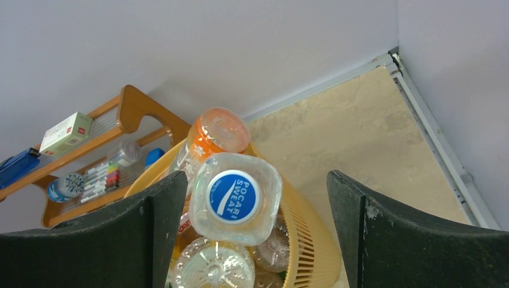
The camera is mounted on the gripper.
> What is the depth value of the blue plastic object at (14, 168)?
23.4 inches
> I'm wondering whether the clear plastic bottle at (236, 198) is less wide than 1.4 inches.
no
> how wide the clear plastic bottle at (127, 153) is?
2.6 inches
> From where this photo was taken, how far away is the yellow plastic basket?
12.6 inches
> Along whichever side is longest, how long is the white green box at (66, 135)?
4.9 inches
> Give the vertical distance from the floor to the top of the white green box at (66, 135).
12.7 inches
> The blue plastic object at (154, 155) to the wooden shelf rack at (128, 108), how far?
5.2 inches
